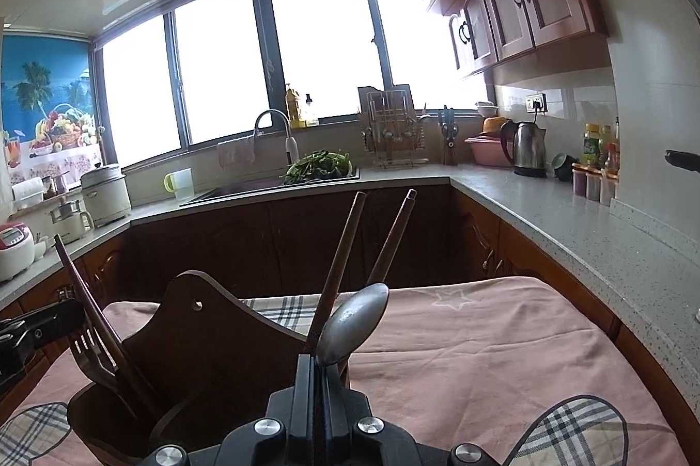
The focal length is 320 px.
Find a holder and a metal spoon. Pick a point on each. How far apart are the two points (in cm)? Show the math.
Holder: at (203, 340), depth ≈ 15.0 cm
Metal spoon: at (355, 325), depth ≈ 11.2 cm
Gap in the image plane ≈ 7.1 cm
Depth gap = 15.0 - 11.2 = 3.8 cm
Distance = sqrt(gap in the image plane^2 + depth gap^2) = sqrt(7.1^2 + 3.8^2) = 8.1 cm
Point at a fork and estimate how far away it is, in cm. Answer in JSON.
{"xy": [92, 356], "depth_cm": 14.8}
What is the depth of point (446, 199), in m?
1.081
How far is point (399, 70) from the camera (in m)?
1.503
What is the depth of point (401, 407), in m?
0.267
